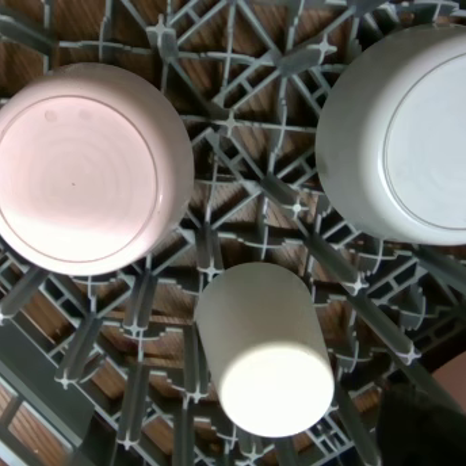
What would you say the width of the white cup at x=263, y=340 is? Looks like 0.060 meters.
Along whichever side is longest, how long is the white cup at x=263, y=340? It's 0.098 meters long.
